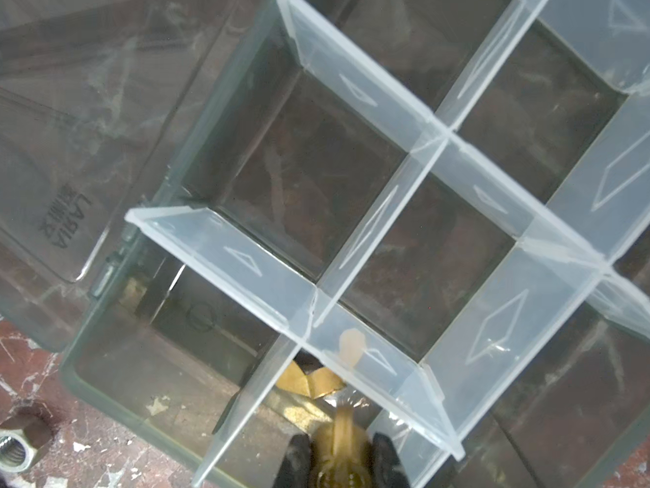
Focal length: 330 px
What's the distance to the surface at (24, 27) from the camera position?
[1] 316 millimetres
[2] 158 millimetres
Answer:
2
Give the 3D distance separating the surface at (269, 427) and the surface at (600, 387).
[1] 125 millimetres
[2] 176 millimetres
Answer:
2
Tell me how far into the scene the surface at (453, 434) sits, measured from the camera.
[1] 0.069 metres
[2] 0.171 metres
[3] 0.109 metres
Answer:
3
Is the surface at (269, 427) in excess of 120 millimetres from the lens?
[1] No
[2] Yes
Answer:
2
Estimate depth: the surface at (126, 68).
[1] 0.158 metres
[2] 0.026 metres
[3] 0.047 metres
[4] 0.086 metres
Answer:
1
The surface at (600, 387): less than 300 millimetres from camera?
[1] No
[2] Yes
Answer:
2
